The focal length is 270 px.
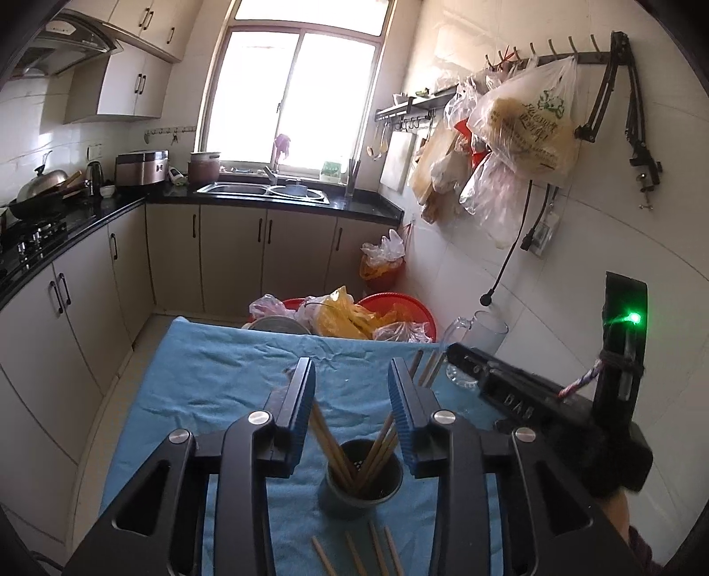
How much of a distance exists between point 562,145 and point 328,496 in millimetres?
728

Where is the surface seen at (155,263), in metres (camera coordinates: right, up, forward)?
(-1.165, 0.187, 1.296)

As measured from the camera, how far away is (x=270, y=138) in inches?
64.67

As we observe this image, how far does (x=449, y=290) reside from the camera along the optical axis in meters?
0.956

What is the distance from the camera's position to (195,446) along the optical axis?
0.217 ft

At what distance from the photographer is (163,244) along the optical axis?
1.248m

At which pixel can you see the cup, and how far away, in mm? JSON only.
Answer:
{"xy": [363, 490], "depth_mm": 249}

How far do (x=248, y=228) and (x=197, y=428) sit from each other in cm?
118.0

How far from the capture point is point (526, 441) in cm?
6.4

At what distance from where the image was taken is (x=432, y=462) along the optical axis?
0.070 meters

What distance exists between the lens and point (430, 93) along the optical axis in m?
0.860

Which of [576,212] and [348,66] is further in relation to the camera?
[348,66]

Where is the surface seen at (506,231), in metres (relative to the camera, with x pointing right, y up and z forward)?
(0.410, 0.170, 0.629)

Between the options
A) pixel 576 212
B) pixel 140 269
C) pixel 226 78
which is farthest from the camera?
pixel 226 78

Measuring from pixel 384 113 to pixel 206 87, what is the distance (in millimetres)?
1250

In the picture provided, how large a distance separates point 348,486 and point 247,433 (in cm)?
24.0

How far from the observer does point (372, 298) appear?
1038 mm

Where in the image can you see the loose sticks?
(354, 552)

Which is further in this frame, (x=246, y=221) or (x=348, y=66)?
(x=348, y=66)
